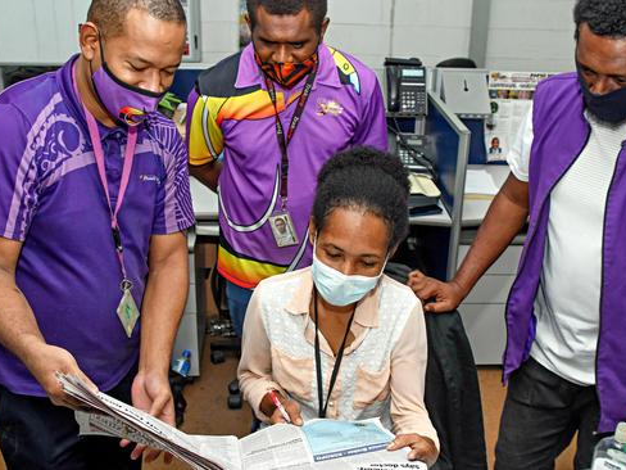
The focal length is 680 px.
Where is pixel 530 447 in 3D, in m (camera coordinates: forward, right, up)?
(1.64, 0.53, -0.52)

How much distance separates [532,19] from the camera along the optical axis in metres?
4.74

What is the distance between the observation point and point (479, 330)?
114 inches

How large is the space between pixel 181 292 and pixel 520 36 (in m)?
4.04

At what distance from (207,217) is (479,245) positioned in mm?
1291

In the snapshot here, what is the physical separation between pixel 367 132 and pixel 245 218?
16.6 inches

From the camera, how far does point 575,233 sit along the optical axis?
143 cm

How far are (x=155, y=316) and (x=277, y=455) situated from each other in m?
0.42

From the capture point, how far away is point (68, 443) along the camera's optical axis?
1415 mm

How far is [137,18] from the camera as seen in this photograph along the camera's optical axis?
116 centimetres

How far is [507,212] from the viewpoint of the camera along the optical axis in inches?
65.0

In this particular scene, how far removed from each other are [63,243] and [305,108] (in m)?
0.80

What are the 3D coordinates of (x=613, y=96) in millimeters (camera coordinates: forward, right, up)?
(1274, 570, 261)

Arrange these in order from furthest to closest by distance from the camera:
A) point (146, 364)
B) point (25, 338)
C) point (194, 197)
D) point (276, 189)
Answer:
point (194, 197) > point (276, 189) > point (146, 364) > point (25, 338)

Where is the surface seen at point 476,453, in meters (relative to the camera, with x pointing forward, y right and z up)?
(1.47, 0.35, -0.47)

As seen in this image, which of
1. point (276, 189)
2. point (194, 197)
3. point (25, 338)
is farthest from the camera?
point (194, 197)

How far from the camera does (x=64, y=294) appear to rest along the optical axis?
129cm

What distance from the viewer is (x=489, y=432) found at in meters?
2.62

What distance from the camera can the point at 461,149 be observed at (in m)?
2.50

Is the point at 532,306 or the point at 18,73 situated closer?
the point at 532,306

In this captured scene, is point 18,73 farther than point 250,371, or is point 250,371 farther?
point 18,73

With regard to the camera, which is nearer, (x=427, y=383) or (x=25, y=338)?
(x=25, y=338)

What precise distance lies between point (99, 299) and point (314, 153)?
0.74 m
